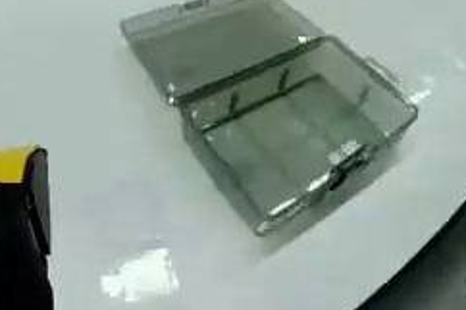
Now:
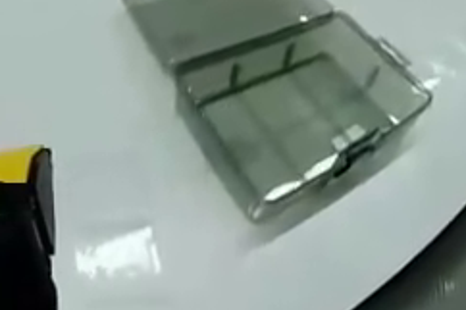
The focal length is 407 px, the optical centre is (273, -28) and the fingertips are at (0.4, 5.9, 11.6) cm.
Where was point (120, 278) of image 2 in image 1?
[138, 294]
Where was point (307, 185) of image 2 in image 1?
[304, 199]
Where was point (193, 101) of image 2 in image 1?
[197, 128]
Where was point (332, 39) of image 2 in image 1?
[323, 61]
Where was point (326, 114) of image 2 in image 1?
[321, 132]
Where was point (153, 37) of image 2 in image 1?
[156, 71]
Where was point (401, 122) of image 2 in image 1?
[391, 135]
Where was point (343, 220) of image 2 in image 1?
[341, 229]
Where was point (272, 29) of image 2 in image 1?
[267, 57]
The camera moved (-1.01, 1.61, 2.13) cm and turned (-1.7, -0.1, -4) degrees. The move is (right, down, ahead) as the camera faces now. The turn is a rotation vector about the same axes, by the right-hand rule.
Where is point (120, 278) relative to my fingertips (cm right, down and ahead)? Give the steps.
Same point in image 1: (138, 294)
Lens distortion: too large to triangulate
Depth ≈ 17.2 cm
Right of the camera ≈ -8.8 cm
Down from the camera ≈ 17.6 cm
From the fingertips = (right, down, depth) - fingertips = (-8.8, 17.6, 17.2) - (0.4, 5.9, 11.6) = (-9.2, 11.7, 5.6) cm
Would closing now pinch that exact spot? no
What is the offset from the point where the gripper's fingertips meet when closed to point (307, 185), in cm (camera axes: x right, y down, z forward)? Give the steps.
Same point in image 1: (304, 199)
Lens distortion: too large to triangulate
Depth ≈ 21.3 cm
Right of the camera ≈ 2.0 cm
Down from the camera ≈ 12.4 cm
From the fingertips = (right, down, depth) - fingertips = (2.0, 12.4, 21.3) - (0.4, 5.9, 11.6) = (1.6, 6.5, 9.7) cm
Would closing now pinch that exact spot? no
